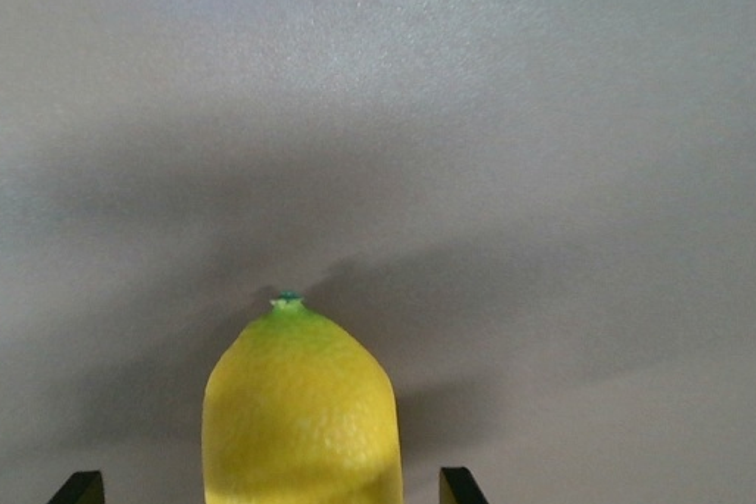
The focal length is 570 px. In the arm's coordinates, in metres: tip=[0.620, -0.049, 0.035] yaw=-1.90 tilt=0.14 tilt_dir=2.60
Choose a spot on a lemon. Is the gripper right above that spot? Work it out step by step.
Lemon: pixel (303, 451)
Spot straight below the gripper: (273, 476)
Offset right in the image ≈ 0.009 m
Offset up in the image ≈ 0.019 m
Image right, in the arm's axes = (cos(yaw), sin(yaw)) = (cos(-1.90), sin(-1.90)) = (-0.323, -0.946)
Image up, in the arm's axes = (-sin(yaw), cos(yaw)) = (0.946, -0.323)
Move = offset right × image right + offset up × image up = 0.009 × (-0.323, -0.946) + 0.019 × (0.946, -0.323) = (0.015, -0.015) m
Goal = tip + move = (0.620, -0.049) + (0.015, -0.015) = (0.635, -0.064) m
Length of the move = √(0.015² + (-0.015)²) = 0.021 m
Lined up (within 0.02 m)? 0.021 ≥ 0.02, so no
